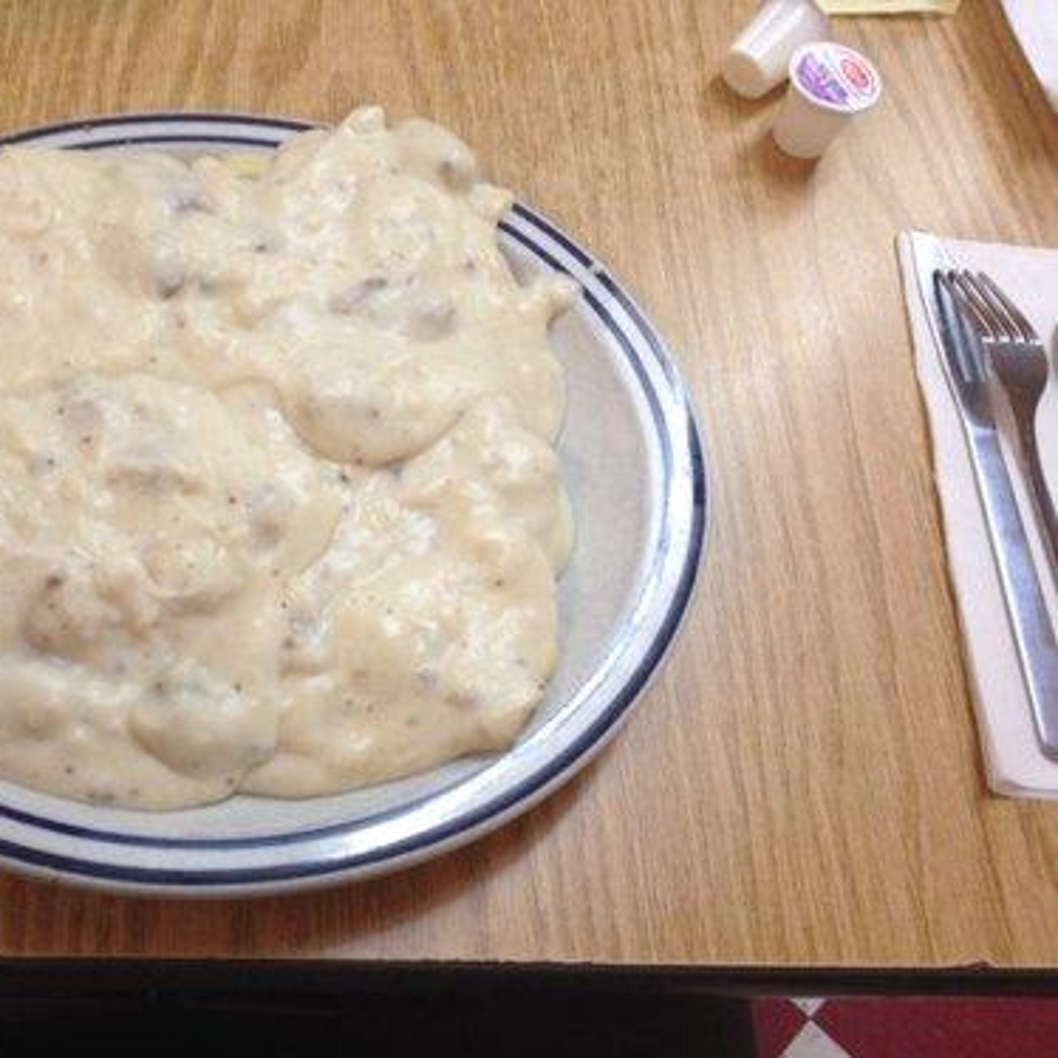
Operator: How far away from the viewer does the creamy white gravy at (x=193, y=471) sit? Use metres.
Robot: 0.620 m.
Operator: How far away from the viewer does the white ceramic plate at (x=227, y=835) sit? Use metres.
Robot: 0.595 m.
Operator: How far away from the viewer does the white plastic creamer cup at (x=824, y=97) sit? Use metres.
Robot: 0.803 m.
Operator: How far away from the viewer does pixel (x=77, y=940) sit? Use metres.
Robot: 0.618 m.
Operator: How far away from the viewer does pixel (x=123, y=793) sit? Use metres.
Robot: 0.596 m.
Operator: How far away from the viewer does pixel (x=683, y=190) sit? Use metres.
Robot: 0.804 m.
